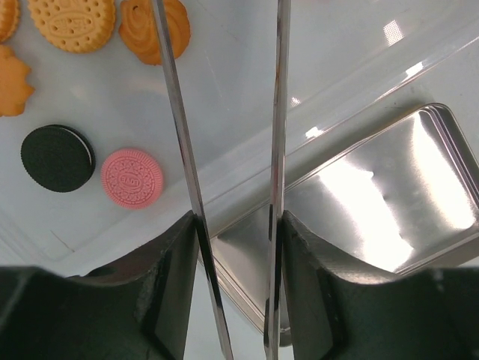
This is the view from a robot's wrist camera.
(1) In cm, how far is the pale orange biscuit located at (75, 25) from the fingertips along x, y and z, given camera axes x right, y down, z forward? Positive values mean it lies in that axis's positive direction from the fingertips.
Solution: (-9.4, -10.8, 1.8)
